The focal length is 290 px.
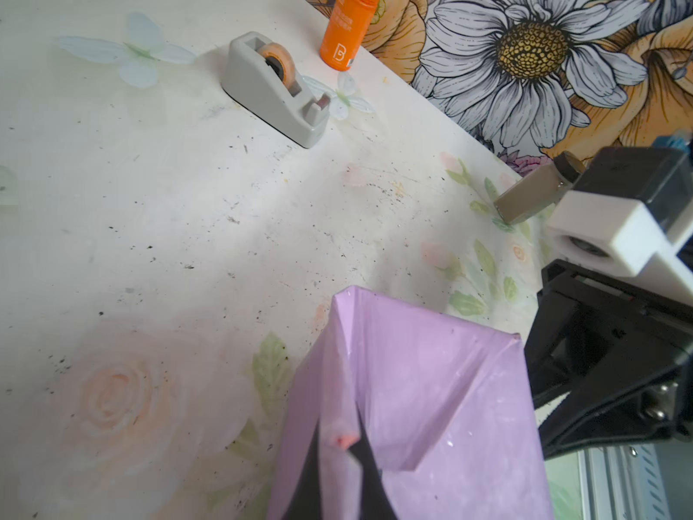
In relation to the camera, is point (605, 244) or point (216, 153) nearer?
point (605, 244)

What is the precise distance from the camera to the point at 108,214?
21.2 centimetres

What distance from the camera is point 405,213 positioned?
1.177 feet

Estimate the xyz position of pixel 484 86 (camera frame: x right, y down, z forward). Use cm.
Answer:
(25.7, -30.4, 54.3)

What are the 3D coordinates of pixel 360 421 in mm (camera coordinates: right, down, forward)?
(4, 42, 84)

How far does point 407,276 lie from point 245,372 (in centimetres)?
18.3

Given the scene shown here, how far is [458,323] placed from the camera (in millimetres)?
131

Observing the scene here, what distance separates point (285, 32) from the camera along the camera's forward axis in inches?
16.70

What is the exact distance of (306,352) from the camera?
0.23 meters

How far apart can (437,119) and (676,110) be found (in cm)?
36.8

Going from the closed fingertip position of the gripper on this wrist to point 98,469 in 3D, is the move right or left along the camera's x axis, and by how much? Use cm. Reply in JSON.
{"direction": "left", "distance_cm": 12.9}

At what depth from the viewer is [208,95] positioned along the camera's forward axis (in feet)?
1.00

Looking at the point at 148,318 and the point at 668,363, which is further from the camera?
the point at 148,318

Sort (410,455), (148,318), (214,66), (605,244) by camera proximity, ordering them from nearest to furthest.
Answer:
(410,455), (605,244), (148,318), (214,66)

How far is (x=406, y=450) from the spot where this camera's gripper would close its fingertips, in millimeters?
25

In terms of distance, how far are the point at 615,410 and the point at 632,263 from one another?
9.6 cm

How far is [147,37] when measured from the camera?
0.30 meters

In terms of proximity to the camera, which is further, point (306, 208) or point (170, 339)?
point (306, 208)

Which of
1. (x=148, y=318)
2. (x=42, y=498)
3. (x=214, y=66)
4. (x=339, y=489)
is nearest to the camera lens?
(x=339, y=489)

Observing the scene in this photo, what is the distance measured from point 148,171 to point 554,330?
31.6 centimetres

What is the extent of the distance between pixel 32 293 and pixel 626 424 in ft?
1.16

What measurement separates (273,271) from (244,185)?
3.43 inches

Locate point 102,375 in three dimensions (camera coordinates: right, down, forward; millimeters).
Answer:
(-146, 64, 173)

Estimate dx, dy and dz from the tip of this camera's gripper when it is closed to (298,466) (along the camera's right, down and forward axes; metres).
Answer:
(-0.020, 0.045, 0.047)

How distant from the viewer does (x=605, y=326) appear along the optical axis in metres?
0.17

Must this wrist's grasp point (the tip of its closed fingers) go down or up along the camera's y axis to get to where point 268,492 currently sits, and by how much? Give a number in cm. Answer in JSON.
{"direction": "down", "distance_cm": 8.6}

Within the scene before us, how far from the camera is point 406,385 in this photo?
0.11 metres
